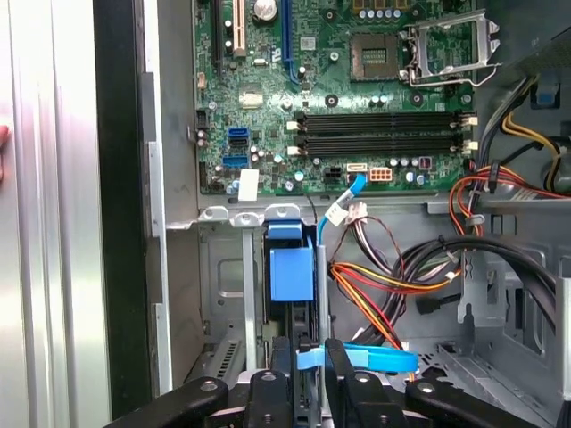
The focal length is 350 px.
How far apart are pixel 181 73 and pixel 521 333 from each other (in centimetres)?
37.5

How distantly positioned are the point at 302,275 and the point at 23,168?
31.4 centimetres

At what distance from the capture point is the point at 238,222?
17.4 centimetres

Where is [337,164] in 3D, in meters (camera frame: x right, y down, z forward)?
(0.046, -0.048, 0.314)

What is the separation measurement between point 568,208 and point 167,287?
23.1cm

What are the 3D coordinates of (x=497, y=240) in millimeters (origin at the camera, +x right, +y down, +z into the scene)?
(152, 15, 250)

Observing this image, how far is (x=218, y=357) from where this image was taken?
0.289 metres

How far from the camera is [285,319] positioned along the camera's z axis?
182mm

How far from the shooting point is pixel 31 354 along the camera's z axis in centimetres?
34.3

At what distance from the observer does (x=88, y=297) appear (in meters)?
0.341

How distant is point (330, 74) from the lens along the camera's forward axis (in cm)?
31.3

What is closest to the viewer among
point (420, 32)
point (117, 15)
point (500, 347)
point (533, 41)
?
point (117, 15)

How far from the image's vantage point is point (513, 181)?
27.4 centimetres

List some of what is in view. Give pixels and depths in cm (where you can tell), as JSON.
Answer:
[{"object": "disk", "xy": [292, 268], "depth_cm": 17.6}, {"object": "blue flat cable", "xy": [366, 359]}]

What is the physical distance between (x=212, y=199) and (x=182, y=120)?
0.246 feet

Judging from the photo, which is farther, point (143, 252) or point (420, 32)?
point (420, 32)

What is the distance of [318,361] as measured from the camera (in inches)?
6.67

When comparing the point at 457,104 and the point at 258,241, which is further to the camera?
the point at 457,104
